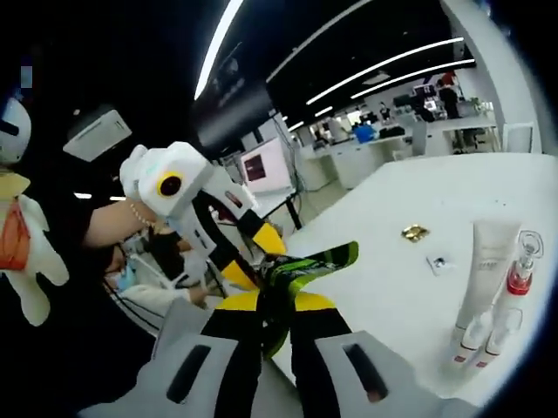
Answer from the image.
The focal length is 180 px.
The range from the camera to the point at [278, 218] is 242.7 cm.
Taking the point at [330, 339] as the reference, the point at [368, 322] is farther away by 18.0 cm.
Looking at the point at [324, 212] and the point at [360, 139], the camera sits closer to the point at [324, 212].
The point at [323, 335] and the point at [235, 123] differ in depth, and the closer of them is the point at [323, 335].
